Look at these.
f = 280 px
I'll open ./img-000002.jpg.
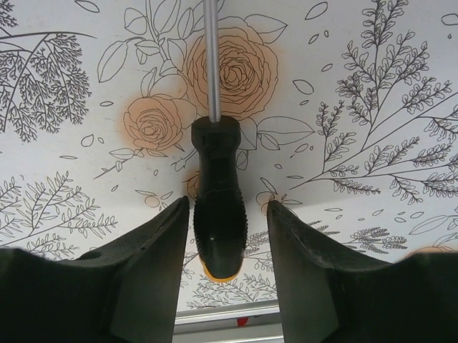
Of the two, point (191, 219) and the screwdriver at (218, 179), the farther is point (191, 219).
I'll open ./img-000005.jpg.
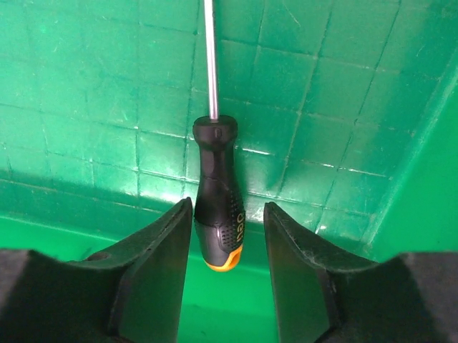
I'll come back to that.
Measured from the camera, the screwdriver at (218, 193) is 13.6 centimeters away.
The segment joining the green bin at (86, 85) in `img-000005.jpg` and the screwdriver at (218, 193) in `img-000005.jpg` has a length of 8.7 centimeters.
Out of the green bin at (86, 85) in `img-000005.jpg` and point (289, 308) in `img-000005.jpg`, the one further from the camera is the green bin at (86, 85) in `img-000005.jpg`.
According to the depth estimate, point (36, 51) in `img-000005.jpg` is 13.8 centimeters from the camera.
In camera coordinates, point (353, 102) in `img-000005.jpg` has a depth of 13.2 centimeters.
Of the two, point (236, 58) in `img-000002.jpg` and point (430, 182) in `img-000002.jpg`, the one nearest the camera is point (236, 58) in `img-000002.jpg`.
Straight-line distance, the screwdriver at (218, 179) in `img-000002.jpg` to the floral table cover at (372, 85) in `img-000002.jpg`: 7.5 centimeters.
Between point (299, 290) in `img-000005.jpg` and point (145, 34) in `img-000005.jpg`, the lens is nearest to point (299, 290) in `img-000005.jpg`.
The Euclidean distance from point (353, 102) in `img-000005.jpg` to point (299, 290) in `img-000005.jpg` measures 9.5 centimeters.
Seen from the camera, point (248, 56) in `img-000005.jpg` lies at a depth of 12.8 centimeters.
